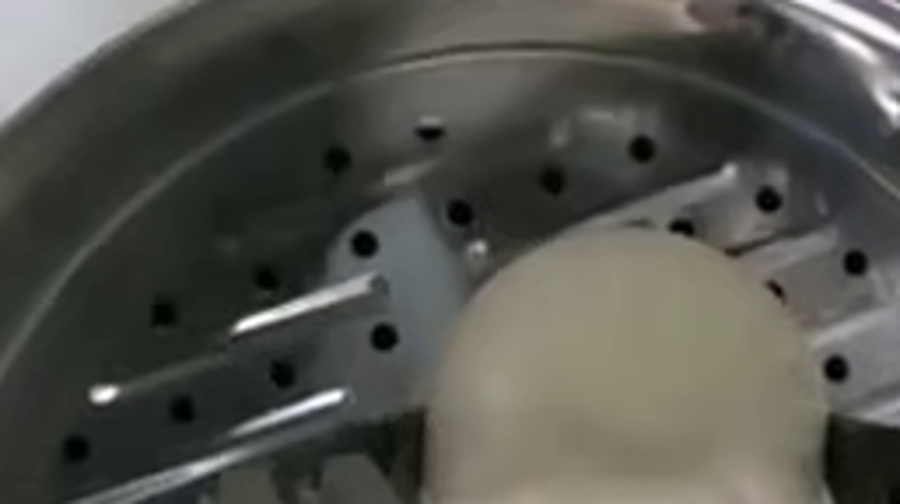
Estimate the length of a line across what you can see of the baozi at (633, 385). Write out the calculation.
True span ≈ 7.8 cm
Edges: (435, 385), (824, 385)
Apparent span = 824 − 435 = 389 px
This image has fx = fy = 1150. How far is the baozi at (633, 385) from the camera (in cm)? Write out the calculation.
Distance from the camera = focal length × true span ÷ apparent span = 1150 × 7.8 ÷ 389 = 23.1 cm
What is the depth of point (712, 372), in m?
0.221
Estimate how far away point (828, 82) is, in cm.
27.0
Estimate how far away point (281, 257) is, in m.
0.280
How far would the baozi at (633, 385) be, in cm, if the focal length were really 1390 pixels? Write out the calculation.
Distance from the camera = focal length × true span ÷ apparent span = 1390 × 7.8 ÷ 389 = 27.9 cm
